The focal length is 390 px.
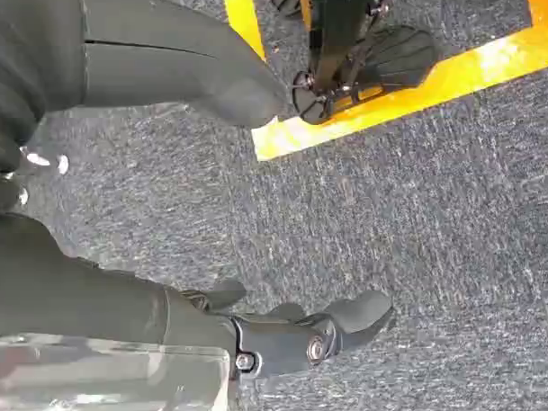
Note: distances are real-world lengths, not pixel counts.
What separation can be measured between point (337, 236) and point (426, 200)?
6.38 inches

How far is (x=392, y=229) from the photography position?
63.6 centimetres

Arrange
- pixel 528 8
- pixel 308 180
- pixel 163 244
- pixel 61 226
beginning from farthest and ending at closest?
pixel 61 226
pixel 163 244
pixel 308 180
pixel 528 8

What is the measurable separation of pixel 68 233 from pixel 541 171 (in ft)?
3.539

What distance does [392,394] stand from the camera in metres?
0.638

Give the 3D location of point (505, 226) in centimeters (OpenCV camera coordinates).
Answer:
(33.9, 3.0, 55.6)

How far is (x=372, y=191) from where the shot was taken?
2.139ft

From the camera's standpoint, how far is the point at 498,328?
1.841 feet

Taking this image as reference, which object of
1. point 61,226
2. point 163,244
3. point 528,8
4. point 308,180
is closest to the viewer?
point 528,8

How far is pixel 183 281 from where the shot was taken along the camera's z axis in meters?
0.864

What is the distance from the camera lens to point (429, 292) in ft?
1.995

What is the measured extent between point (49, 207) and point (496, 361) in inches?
44.32

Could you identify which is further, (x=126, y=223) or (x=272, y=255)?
(x=126, y=223)

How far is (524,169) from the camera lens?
0.545 m

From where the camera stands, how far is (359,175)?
0.663 m

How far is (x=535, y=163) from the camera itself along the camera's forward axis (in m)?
0.538

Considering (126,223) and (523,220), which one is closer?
(523,220)

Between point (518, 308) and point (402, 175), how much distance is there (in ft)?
0.848

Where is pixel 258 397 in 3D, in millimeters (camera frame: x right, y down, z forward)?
(-30, 381, 767)

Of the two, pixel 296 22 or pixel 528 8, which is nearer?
pixel 528 8

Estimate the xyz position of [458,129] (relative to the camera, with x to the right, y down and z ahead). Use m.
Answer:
(0.283, -0.116, 0.586)

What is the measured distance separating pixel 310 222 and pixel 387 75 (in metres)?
0.280

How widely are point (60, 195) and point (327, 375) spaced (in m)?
0.847
